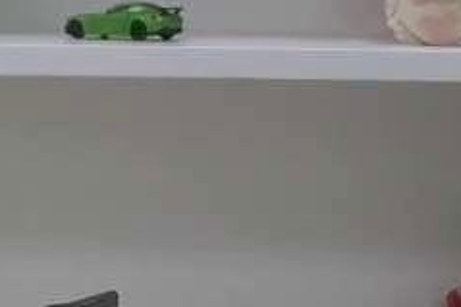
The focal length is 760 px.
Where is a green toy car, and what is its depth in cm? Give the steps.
Pixel: (126, 20)
Endpoints: (66, 22), (184, 22)
Size in the image = 184 - 66 = 118 px
Physical size: about 8.0 cm
Depth = focal length * physical size / size in the image = 760 * 8.0 / 118 = 51.5 cm
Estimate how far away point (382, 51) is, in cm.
44.1
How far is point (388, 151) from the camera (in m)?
0.69
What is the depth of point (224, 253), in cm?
70.4
